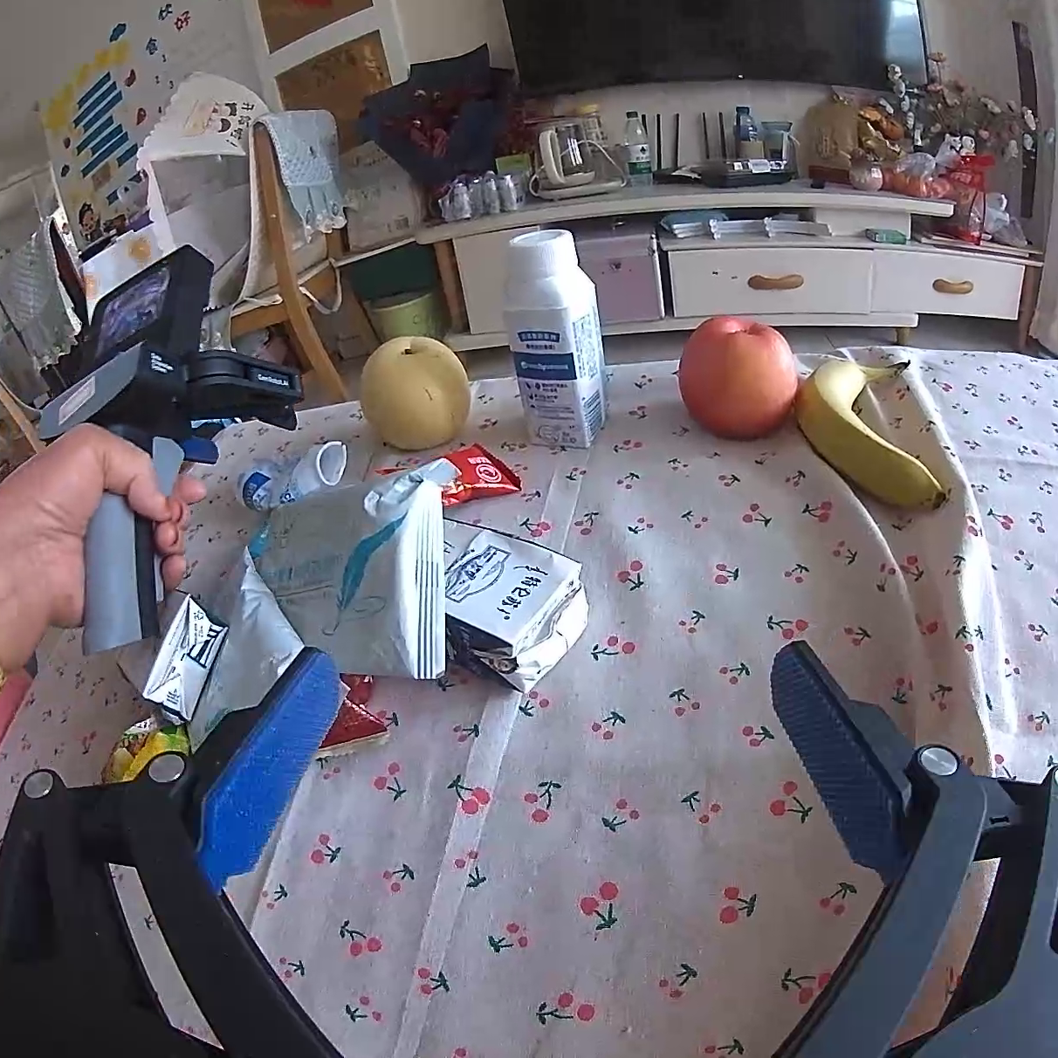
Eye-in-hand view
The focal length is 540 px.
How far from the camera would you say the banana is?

roughly 27.5 centimetres

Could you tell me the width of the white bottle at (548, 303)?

roughly 5.6 centimetres

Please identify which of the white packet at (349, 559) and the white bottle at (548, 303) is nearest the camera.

the white packet

